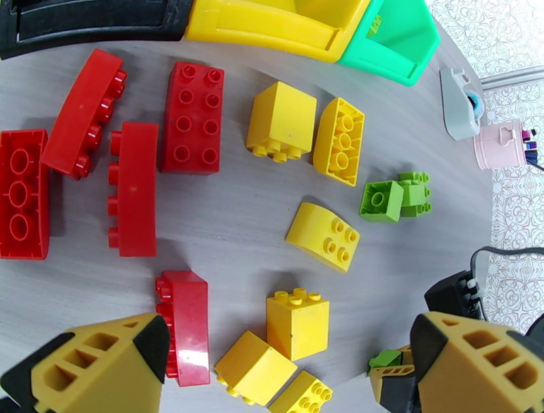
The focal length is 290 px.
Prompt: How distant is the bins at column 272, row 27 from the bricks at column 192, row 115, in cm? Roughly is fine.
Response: Around 8cm

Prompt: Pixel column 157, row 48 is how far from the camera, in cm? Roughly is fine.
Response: Around 15cm

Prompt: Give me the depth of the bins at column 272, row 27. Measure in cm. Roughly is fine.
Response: Around 16cm

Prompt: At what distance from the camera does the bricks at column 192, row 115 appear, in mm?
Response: Around 151mm

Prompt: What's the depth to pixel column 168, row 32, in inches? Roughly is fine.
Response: Around 5in

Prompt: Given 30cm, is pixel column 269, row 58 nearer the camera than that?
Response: Yes

